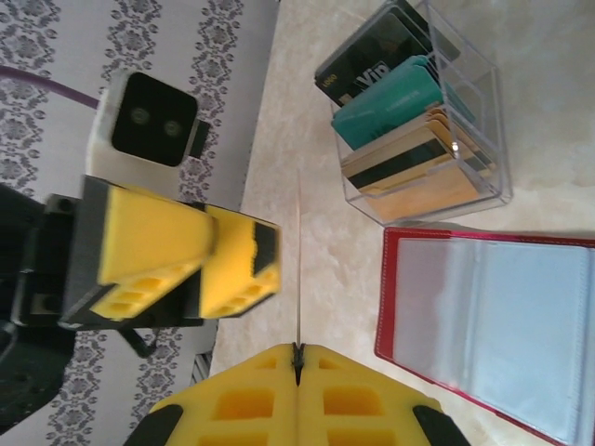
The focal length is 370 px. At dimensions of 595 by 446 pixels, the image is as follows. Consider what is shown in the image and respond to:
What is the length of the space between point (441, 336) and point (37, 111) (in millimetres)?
625

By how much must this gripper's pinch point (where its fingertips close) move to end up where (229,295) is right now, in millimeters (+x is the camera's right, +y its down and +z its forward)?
(-31, -5, 71)

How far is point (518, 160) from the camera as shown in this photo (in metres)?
0.218

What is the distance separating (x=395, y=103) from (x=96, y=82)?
52.9 cm

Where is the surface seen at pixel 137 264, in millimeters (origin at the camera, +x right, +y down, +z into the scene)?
(-54, 13, 122)

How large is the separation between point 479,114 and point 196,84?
1.764ft

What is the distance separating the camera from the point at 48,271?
0.159 meters

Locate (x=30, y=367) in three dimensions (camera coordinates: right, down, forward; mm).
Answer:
(-166, 87, 225)

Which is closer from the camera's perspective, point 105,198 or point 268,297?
point 105,198

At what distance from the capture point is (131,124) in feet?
0.599

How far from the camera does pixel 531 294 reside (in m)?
0.194

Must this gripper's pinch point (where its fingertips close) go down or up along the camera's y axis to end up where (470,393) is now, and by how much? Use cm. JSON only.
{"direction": "down", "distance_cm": 6.5}

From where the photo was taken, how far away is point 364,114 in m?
0.260

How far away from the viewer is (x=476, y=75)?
0.251 metres

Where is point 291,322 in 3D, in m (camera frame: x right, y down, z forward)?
(-0.007, 0.111, 0.424)

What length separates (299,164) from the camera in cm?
45.8

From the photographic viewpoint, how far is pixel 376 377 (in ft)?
0.239

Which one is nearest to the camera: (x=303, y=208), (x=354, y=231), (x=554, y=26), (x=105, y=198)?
(x=105, y=198)

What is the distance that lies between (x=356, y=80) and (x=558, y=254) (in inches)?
6.80

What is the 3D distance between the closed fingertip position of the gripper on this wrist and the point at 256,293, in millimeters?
79

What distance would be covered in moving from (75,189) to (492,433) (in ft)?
2.062

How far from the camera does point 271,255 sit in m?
0.149

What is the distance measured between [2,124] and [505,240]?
2.150 feet

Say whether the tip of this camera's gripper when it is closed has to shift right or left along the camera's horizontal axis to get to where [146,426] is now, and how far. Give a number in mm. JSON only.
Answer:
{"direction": "left", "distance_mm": 25}

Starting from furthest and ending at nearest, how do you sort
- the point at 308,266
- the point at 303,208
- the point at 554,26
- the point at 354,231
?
the point at 303,208, the point at 308,266, the point at 354,231, the point at 554,26

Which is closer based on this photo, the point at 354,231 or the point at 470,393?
the point at 470,393

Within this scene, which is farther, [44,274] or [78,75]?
[78,75]
